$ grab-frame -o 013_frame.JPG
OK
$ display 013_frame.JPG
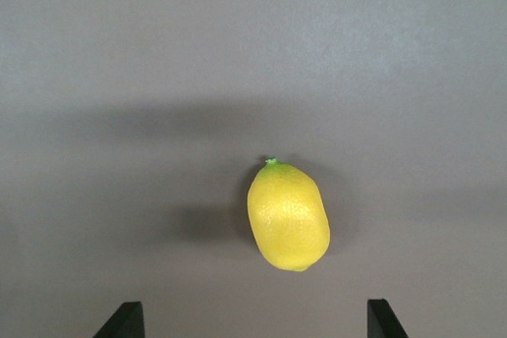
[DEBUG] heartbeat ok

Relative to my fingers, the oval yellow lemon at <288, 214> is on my right.
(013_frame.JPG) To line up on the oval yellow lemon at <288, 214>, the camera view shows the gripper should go up.
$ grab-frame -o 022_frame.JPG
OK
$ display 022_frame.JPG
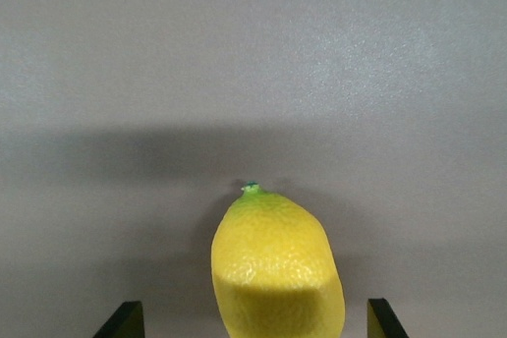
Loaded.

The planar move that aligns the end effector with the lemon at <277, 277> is 9 mm to the right and 14 mm up.
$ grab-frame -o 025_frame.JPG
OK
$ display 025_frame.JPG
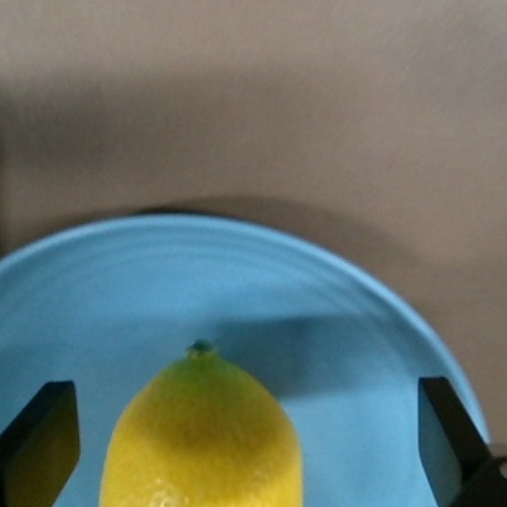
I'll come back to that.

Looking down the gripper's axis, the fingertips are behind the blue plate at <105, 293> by 29 mm.
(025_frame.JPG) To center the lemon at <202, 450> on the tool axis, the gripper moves 12 mm to the left and 11 mm down.
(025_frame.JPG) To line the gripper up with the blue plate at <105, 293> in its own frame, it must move 18 mm up.
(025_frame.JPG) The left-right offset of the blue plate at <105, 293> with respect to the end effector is 49 mm to the left.
